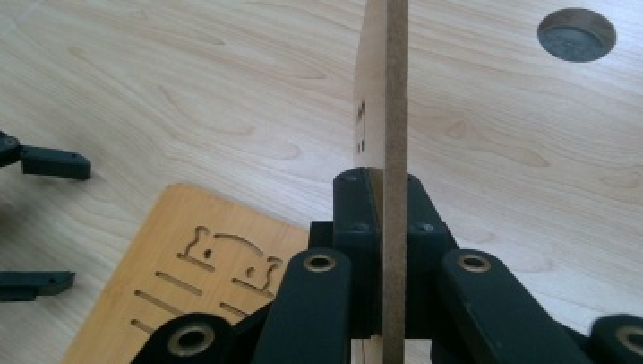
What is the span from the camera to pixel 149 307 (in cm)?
23.6

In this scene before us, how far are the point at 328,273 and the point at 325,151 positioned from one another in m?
0.194

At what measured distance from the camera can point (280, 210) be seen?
252 millimetres

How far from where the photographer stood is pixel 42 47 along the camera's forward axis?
0.381 meters

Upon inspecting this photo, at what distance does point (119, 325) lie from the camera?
23.5cm

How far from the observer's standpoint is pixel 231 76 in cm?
31.1

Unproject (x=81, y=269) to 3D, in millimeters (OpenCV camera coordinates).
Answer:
(-161, 59, 268)

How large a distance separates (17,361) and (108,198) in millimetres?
112

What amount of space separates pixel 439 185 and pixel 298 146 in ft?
0.322

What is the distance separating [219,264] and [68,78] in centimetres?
24.7

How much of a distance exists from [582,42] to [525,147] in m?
0.110

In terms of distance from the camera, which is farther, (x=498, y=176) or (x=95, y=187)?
(x=95, y=187)

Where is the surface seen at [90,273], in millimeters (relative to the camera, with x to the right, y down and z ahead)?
(-154, 61, 266)

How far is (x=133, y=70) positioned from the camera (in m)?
0.341

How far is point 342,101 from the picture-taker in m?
0.277

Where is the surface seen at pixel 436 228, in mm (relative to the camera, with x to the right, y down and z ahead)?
(24, 10, 82)

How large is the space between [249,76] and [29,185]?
19.1 cm

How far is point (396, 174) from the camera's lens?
73mm

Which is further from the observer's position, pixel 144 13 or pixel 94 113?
pixel 144 13

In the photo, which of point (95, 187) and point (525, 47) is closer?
point (525, 47)

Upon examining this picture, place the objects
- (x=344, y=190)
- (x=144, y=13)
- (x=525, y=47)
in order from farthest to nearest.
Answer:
(x=144, y=13) → (x=525, y=47) → (x=344, y=190)

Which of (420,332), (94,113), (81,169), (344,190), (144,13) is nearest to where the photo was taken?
(420,332)

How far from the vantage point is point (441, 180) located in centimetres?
23.7
